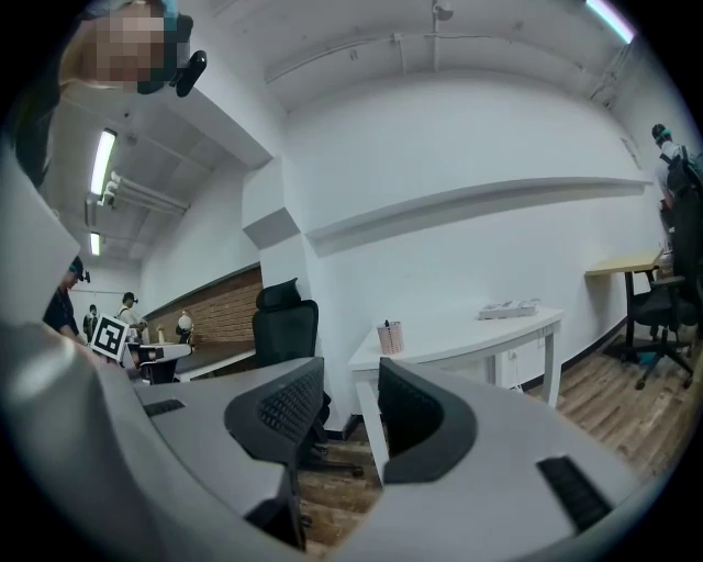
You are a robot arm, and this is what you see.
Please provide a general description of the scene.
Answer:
The photo shows an indoor workspace with white walls, a wood-look floor and bright ceiling lights, seen over a grey and black gripper. A white table holding a pinkish container and a flat white item stands against the wall, with black office chairs nearby. Several people are visible toward the left and right sides of the view.
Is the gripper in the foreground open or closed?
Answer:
It is open.
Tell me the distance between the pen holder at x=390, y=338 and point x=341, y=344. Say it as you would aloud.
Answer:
seventy-one centimetres
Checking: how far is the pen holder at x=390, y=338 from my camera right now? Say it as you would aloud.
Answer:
fifty-three centimetres
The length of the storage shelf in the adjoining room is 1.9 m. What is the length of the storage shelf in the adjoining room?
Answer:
1.9 m.
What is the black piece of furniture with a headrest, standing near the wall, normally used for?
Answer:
Sitting on.
